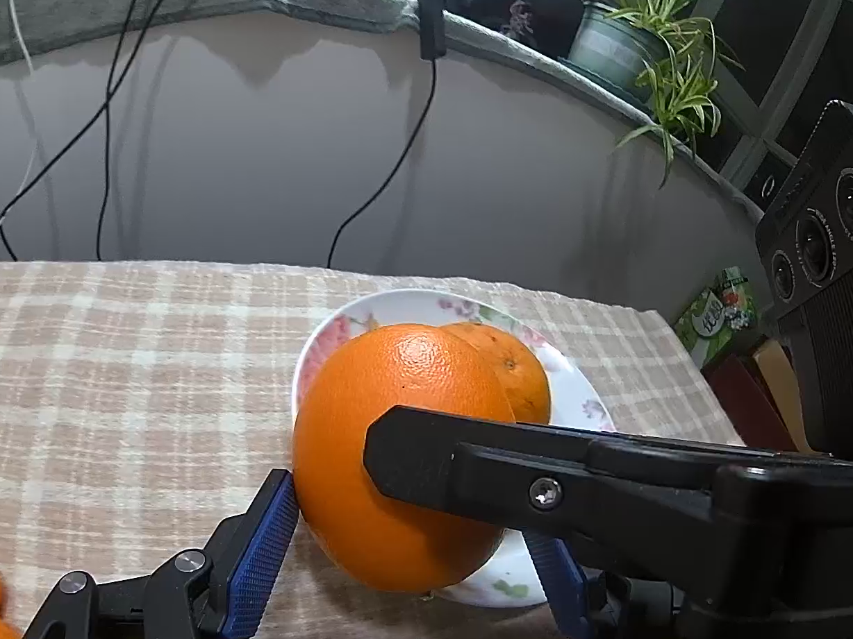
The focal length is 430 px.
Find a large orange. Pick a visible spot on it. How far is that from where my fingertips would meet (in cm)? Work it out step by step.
Where the fingertips would meet: pixel (407, 477), depth: about 13.1 cm
Large orange: pixel (518, 369), depth: about 18.2 cm
Forward = object depth - fingertip depth = 18.2 - 13.1 = 5.1 cm
Right of the fingertips: about 4.8 cm
Down from the fingertips: about -3.3 cm
Straight-line distance = sqrt(forward^2 + right^2 + down^2) = sqrt(5.1^2 + 4.8^2 + (-3.3)^2) = 7.7 cm
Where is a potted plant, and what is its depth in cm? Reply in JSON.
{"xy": [653, 37], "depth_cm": 33.3}
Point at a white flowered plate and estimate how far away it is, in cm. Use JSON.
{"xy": [506, 582], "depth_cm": 15.2}
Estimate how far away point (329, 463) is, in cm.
9.7
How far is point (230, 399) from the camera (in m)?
0.194
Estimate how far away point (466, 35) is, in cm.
29.4
